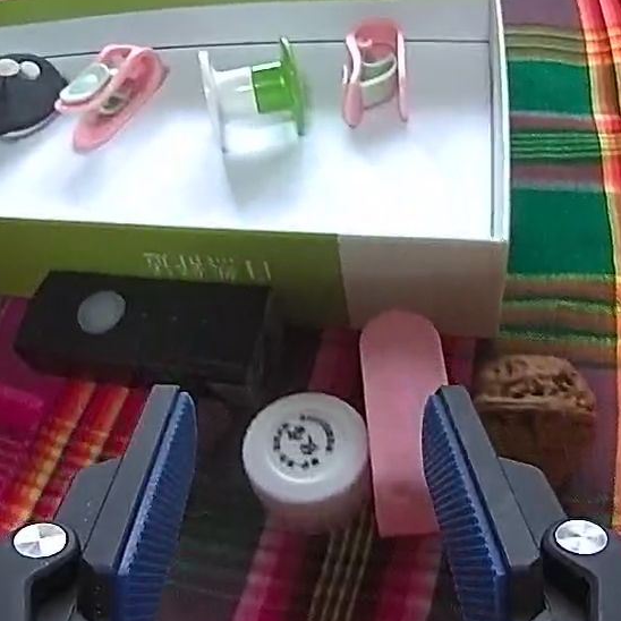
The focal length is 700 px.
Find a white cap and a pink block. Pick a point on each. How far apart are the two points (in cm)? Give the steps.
White cap: pixel (307, 457), depth: about 13.6 cm
Pink block: pixel (403, 424), depth: about 13.5 cm
Gap across the image: about 2.1 cm
Depth gap = 13.6 - 13.5 = 0.1 cm
Straight-line distance = sqrt(gap across the image^2 + depth gap^2) = sqrt(2.1^2 + 0.1^2) = 2.1 cm
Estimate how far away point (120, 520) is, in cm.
8.2
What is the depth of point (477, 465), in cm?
9.2
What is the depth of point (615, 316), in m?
0.17
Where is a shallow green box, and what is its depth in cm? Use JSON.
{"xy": [35, 253], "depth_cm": 18.0}
